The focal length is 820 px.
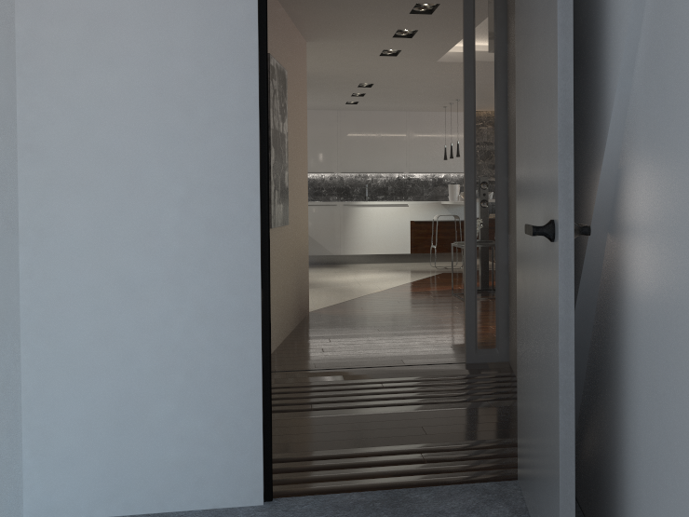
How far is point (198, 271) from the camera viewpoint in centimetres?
285

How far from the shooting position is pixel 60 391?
284cm

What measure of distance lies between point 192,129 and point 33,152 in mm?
501

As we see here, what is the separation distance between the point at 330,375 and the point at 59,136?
102 inches

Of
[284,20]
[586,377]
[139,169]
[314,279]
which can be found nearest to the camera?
[586,377]

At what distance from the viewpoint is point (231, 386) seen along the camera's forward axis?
2.88 metres

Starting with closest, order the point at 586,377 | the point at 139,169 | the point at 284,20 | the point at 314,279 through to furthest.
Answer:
the point at 586,377
the point at 139,169
the point at 284,20
the point at 314,279

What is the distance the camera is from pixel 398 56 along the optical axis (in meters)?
8.24

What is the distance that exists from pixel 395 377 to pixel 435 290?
457 cm

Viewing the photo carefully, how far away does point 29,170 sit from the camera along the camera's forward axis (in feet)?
9.12

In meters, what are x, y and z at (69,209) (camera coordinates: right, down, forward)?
(-0.89, -0.16, 2.80)

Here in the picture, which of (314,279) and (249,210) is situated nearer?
(249,210)

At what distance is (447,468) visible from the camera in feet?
10.6

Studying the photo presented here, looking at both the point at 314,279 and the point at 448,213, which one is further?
the point at 448,213

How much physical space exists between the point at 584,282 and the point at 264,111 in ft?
4.06

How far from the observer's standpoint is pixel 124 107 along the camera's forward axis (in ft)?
9.15

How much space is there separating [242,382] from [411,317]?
177 inches

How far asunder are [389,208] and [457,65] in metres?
4.66

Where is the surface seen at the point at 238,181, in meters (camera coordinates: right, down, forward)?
(-0.36, -0.26, 2.83)

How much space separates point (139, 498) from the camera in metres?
2.88

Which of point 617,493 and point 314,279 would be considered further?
point 314,279

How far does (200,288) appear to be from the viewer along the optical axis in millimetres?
2851

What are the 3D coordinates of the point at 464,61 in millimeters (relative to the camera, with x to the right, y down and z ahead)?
(753, -1239, 5063)
